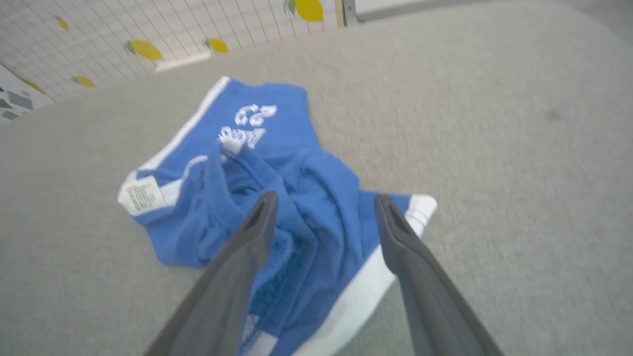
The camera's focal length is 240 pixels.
From the camera's viewpoint, the farther of the bunched garment at (276, 163) and point (154, 16) is point (154, 16).
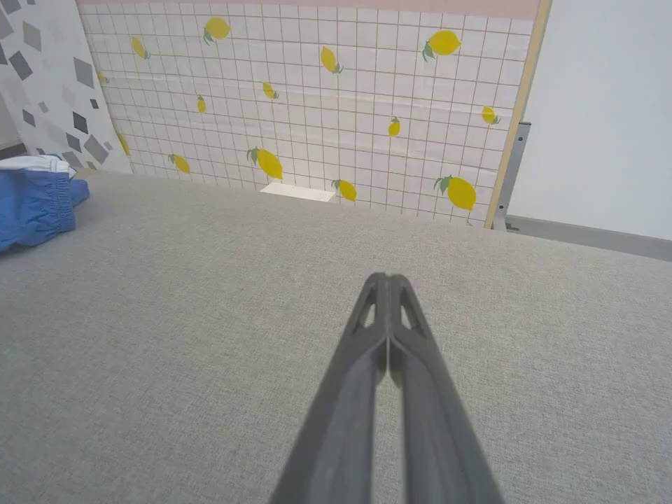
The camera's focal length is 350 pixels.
From the camera's viewpoint, the farther of the garment at (5, 213) and point (436, 148) is point (436, 148).
